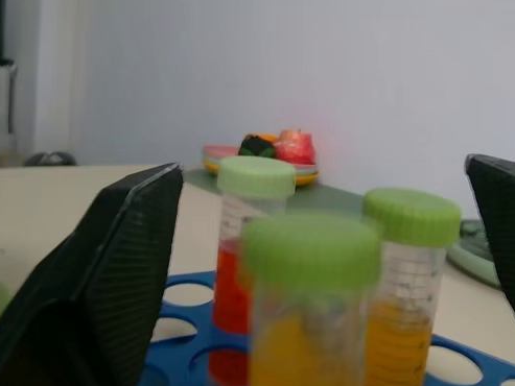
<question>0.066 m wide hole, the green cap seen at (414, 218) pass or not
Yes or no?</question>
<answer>Yes.</answer>
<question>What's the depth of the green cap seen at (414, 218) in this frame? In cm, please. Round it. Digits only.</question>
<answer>13</answer>
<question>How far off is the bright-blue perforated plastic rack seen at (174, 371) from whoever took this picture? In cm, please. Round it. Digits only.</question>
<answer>15</answer>
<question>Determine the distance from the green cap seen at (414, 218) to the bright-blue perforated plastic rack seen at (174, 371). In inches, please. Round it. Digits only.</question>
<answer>4</answer>
